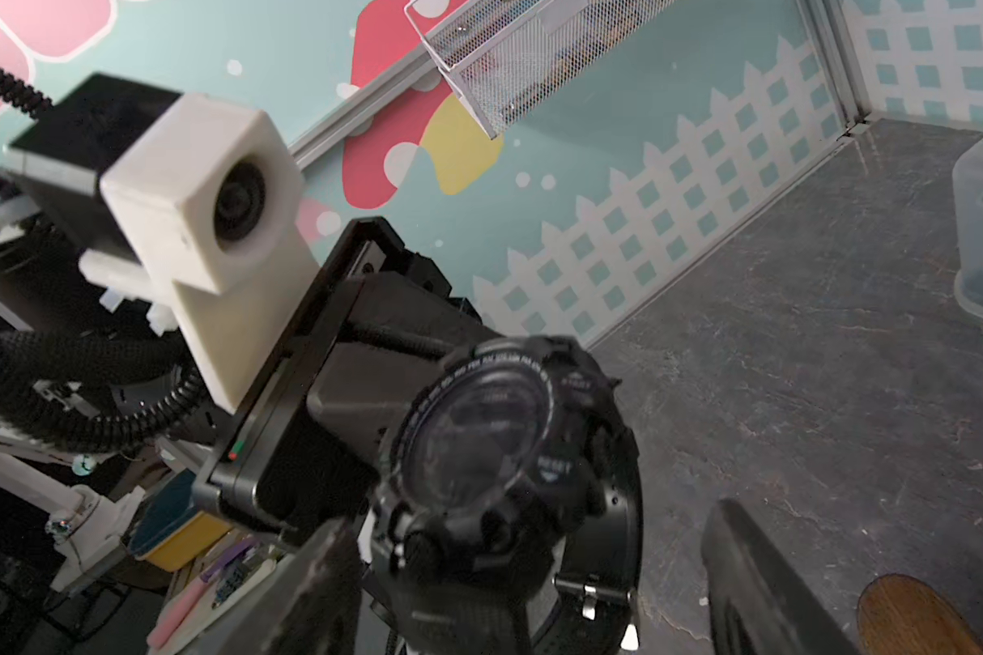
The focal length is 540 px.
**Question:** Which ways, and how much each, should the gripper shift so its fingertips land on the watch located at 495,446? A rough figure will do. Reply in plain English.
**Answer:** About 1 centimeter to the left, 0 centimeters up and 2 centimeters forward.

